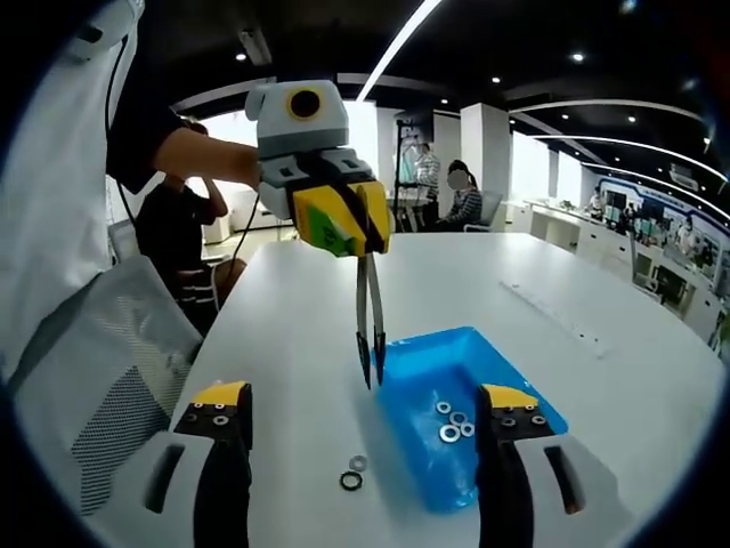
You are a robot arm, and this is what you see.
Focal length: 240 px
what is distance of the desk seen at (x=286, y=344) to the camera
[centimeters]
30.4
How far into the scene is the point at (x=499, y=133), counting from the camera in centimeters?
323.6
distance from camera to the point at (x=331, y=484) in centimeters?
13.6
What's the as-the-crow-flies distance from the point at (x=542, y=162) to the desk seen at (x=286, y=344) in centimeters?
608.3
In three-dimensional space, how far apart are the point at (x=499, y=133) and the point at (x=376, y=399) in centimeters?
468.0
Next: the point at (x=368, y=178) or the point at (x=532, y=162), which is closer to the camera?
point at (x=368, y=178)
